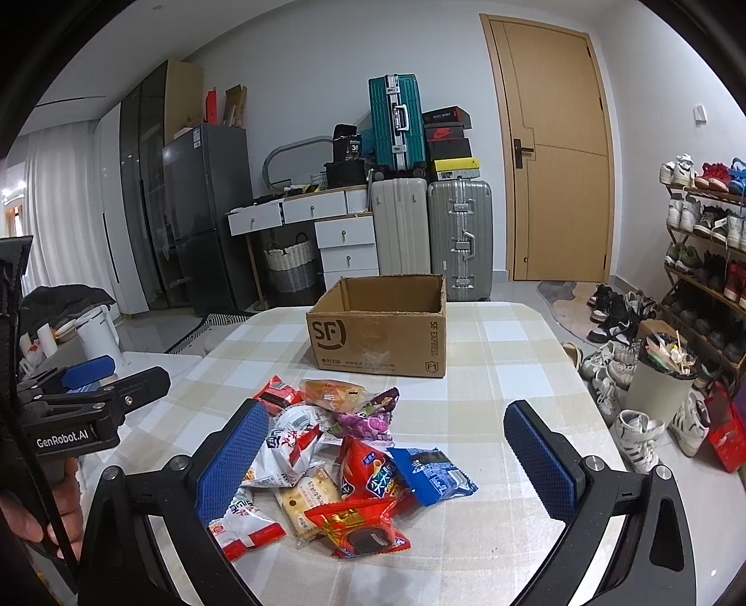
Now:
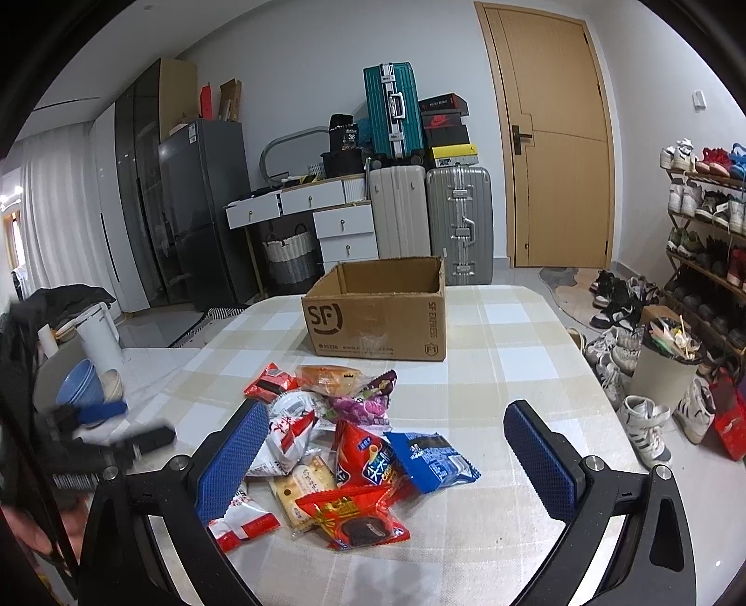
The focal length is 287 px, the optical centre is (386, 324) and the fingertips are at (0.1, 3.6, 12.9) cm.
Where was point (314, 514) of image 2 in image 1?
[321, 524]
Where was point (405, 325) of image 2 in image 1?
[407, 342]
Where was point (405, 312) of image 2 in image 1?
[408, 330]
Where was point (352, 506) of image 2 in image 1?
[358, 517]
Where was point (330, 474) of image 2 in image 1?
[334, 486]
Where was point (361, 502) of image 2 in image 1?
[366, 513]
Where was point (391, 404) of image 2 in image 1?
[393, 420]
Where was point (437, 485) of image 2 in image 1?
[436, 498]
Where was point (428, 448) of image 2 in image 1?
[428, 463]
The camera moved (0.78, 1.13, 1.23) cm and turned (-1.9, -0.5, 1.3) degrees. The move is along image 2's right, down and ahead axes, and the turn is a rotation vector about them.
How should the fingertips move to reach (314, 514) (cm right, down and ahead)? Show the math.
Match in image 1: (321, 524)
Lens distortion: too large to triangulate
Estimated depth ≈ 16.8 cm
Right of the camera ≈ -5.2 cm
Down from the camera ≈ 13.6 cm
Offset = (right, down, depth) − fingertips = (-5.2, 13.6, 16.8) − (0.1, 3.6, 12.9) = (-5.3, 10.0, 3.9) cm
Between the fingers? no
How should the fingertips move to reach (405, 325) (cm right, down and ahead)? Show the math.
Match in image 1: (407, 342)
Lens distortion: small
With the camera's turn undone = (407, 342) rotated by (1.9, 0.5, -1.3) degrees = (410, 332)
Parallax in y = 332 − 325 = 7 px, too small to triangulate
Estimated depth ≈ 39.4 cm
Right of the camera = (x − centre x) × depth ÷ focal length = (405 − 386) × 39.4 ÷ 287 = 2.6 cm
Down from the camera = (y − centre y) × depth ÷ focal length = (325 − 324) × 39.4 ÷ 287 = 0.1 cm
Offset = (right, down, depth) − fingertips = (2.6, 0.1, 39.4) − (0.1, 3.6, 12.9) = (2.5, -3.5, 26.5) cm
Between the fingers? no
